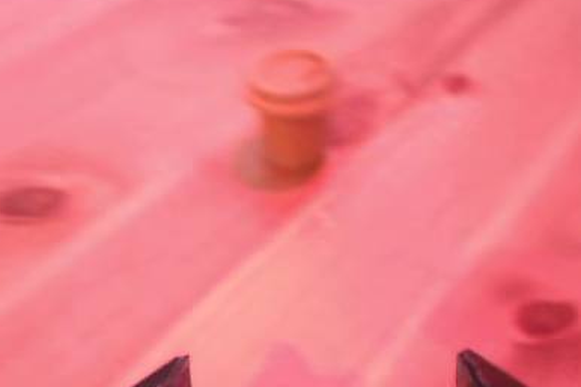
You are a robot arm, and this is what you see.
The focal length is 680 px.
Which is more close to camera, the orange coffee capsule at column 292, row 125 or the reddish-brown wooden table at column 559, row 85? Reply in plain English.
Comparing how far the orange coffee capsule at column 292, row 125 and the reddish-brown wooden table at column 559, row 85 are from the camera, the nearer is the orange coffee capsule.
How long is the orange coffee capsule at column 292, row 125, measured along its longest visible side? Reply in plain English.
The estimated length of the orange coffee capsule at column 292, row 125 is 3.7 cm.
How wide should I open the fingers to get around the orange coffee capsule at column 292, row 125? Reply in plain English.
Width-wise, the orange coffee capsule at column 292, row 125 comes in at 2.2 cm.
